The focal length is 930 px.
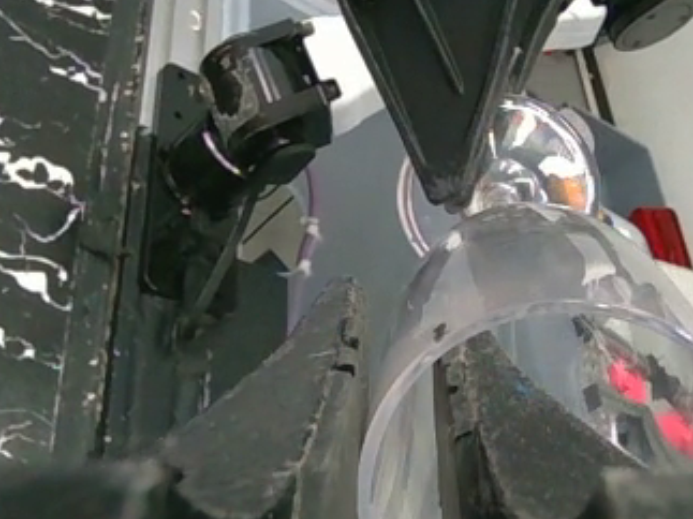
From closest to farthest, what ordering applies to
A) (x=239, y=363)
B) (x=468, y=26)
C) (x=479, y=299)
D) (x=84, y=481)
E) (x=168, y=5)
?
(x=84, y=481) → (x=479, y=299) → (x=468, y=26) → (x=239, y=363) → (x=168, y=5)

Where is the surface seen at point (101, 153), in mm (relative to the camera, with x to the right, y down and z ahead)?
(-165, -73, 640)

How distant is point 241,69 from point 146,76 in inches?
6.32

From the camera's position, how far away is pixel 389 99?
302 mm

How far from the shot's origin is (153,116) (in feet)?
2.251

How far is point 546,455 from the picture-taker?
7.9cm

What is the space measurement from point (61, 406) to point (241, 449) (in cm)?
48.9

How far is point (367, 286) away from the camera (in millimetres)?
752

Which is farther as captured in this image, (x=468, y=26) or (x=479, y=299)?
(x=468, y=26)

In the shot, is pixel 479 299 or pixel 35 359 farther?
pixel 35 359

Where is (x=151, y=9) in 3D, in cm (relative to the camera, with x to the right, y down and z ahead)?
(-15.5, -20.0, 73.9)

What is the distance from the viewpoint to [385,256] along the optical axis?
0.784 meters

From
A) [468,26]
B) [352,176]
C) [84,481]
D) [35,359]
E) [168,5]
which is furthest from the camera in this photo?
[352,176]

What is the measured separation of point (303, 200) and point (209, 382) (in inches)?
7.42

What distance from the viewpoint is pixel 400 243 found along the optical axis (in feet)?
2.636

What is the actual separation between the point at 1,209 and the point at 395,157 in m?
0.390

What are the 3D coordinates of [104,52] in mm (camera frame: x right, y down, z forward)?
(-177, -153, 685)

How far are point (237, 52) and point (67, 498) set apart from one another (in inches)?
21.94

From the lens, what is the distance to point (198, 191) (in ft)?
2.098

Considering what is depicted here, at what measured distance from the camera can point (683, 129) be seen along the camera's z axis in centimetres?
273.7

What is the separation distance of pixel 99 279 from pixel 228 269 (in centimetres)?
9.6

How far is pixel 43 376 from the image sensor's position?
540 millimetres

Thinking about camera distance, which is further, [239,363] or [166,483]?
[239,363]
